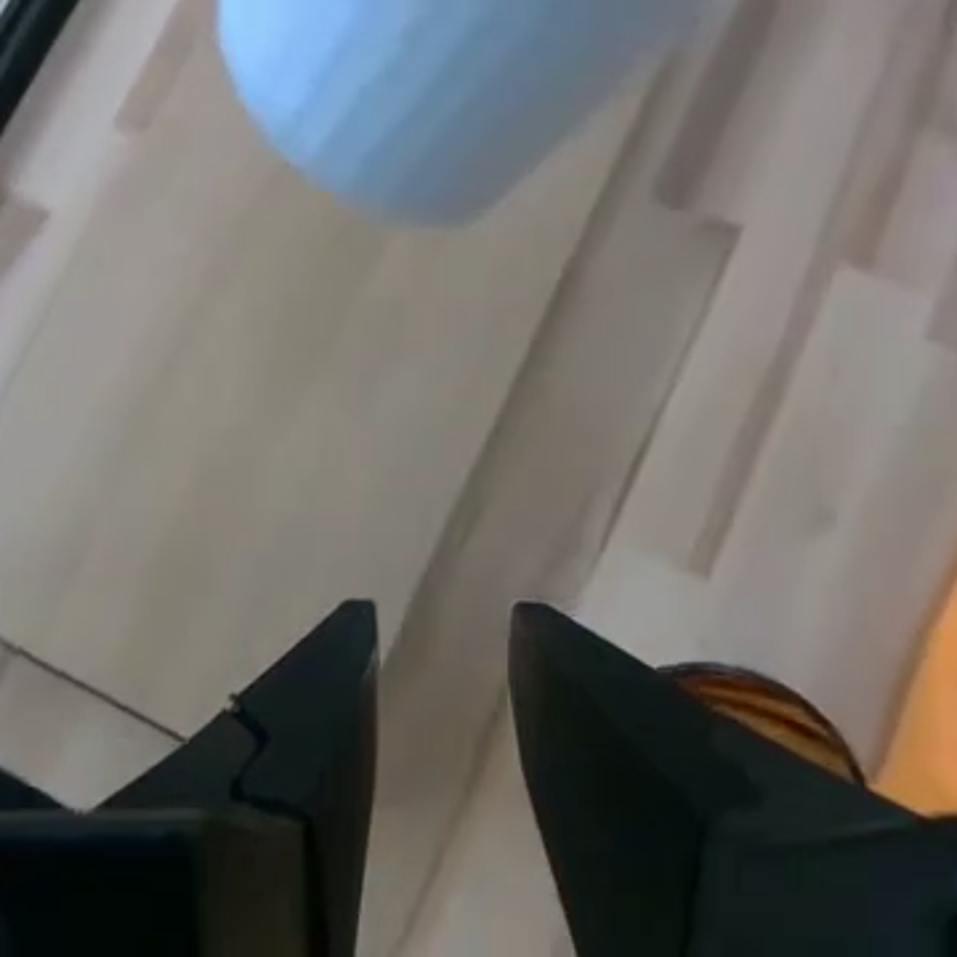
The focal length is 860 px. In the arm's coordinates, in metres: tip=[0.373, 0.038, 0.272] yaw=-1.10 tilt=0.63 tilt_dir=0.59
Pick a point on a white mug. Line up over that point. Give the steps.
White mug: pixel (416, 97)
Spot straight below the gripper: (449, 701)
Offset right in the picture ≈ -0.003 m
Offset up in the picture ≈ 0.104 m
Picture right, in the arm's axes = (cos(yaw), sin(yaw)) = (cos(-1.10), sin(-1.10)) = (0.454, -0.891)
Picture up, in the arm's axes = (-sin(yaw), cos(yaw)) = (0.891, 0.454)
Move = offset right × picture right + offset up × picture up = -0.003 × (0.454, -0.891) + 0.104 × (0.891, 0.454) = (0.091, 0.050) m
New position = tip + move = (0.373, 0.038) + (0.091, 0.050) = (0.464, 0.088) m
Length of the move = √(0.091² + 0.050²) = 0.104 m
Lined up to begin with (within 0.02 m)? 0.104 ≥ 0.02, so no
